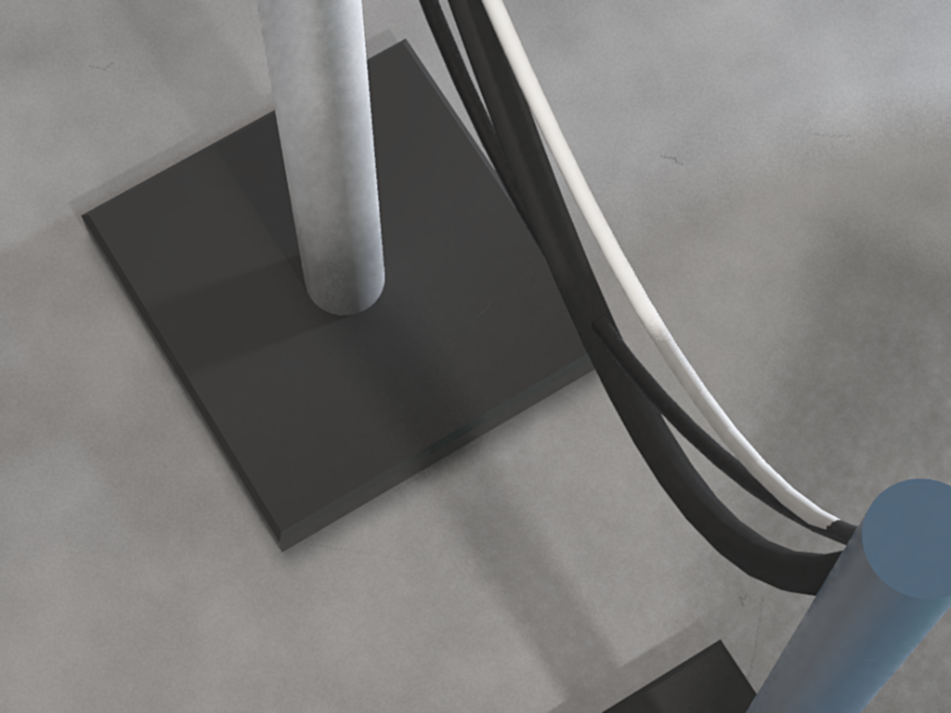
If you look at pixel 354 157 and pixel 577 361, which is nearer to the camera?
pixel 354 157

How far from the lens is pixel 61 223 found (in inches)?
28.49

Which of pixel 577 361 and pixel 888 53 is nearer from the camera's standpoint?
pixel 577 361

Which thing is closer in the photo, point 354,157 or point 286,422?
point 354,157

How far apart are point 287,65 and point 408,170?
17.1 centimetres

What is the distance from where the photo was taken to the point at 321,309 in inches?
27.49

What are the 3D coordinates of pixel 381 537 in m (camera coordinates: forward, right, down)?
(0.690, -0.028, 0.054)

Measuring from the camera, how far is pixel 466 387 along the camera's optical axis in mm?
690

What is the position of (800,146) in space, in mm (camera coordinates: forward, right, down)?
(734, 103, -67)

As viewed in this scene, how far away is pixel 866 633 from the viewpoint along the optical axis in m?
0.36

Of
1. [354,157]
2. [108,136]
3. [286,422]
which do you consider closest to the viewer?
[354,157]

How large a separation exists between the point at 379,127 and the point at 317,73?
17.3 centimetres

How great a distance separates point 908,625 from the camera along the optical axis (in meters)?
0.35

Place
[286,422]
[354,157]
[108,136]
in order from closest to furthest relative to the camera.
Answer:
[354,157] → [286,422] → [108,136]

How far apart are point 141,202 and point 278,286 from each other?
0.166 feet

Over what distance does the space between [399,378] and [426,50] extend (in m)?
0.12

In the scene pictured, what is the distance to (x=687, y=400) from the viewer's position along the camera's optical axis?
0.70 m

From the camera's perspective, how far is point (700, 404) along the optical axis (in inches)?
16.13

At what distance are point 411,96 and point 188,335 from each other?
10.4cm

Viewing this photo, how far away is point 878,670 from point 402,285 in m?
0.34

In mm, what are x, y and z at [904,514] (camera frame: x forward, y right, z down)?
(343, 63, 23)

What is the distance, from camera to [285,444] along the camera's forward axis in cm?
68.4

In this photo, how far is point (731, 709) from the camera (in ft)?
2.16
